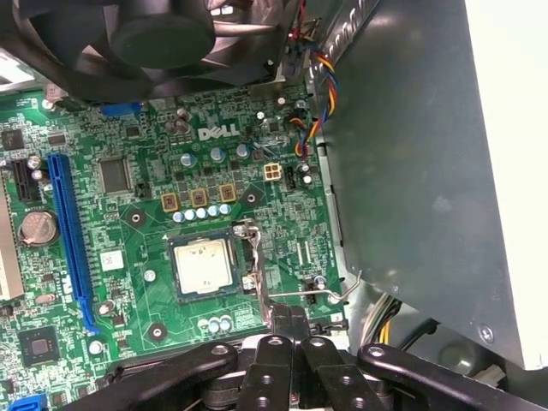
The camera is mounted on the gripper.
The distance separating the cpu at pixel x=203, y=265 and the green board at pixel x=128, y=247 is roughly 5.0 cm.
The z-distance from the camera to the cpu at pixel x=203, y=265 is 21.5 cm.
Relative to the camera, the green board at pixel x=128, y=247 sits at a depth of 21.8 cm.
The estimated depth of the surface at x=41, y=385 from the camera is 21.2 cm.
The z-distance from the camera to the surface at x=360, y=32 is 15.5 cm.
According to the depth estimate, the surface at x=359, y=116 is 17.4 cm from the camera.
